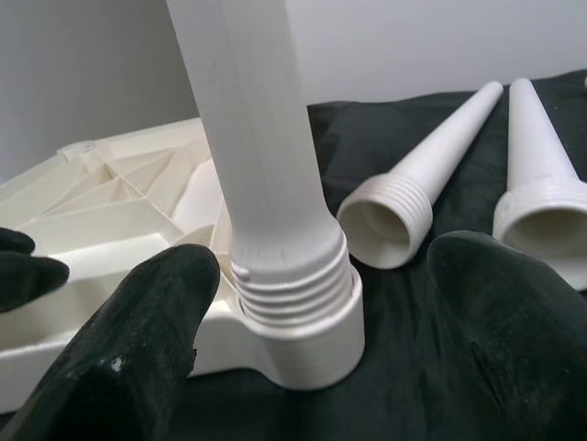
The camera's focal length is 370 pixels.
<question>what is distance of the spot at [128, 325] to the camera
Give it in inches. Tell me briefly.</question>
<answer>From where the picture was taken, the spot at [128, 325] is about 2.4 in away.</answer>
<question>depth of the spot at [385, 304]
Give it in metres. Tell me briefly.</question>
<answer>The distance between the lens and the spot at [385, 304] is 0.194 m.</answer>
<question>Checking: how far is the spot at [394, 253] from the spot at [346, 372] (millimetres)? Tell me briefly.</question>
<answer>Going straight from the spot at [394, 253] to the spot at [346, 372] covers 85 mm.</answer>
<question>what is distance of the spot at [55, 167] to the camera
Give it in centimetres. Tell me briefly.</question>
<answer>The camera is separated from the spot at [55, 167] by 38.0 cm.</answer>
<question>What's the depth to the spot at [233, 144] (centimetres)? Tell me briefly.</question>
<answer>Along the camera's viewing axis, the spot at [233, 144] is 11.5 cm out.</answer>
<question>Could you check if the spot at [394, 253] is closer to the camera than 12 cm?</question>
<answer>Nope</answer>
